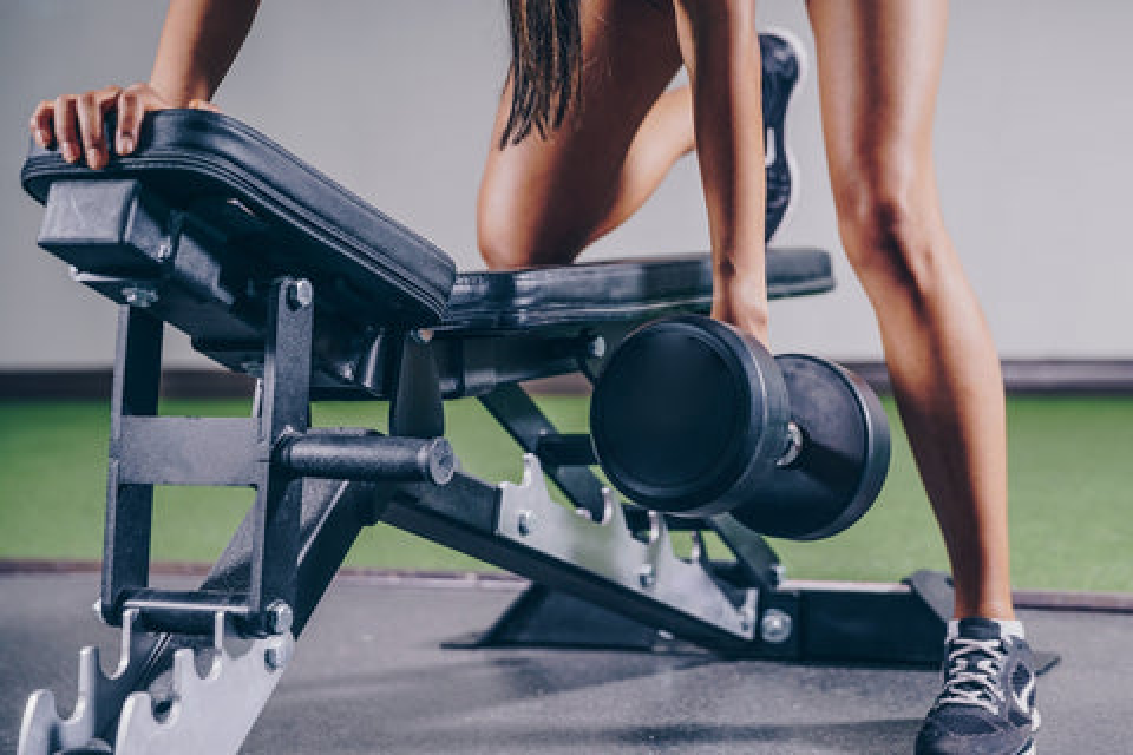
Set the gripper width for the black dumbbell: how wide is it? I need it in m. Something like 0.13 metres.
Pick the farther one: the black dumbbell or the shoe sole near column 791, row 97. The more distant is the shoe sole.
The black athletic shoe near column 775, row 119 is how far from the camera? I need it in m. The black athletic shoe near column 775, row 119 sits about 1.98 metres away.
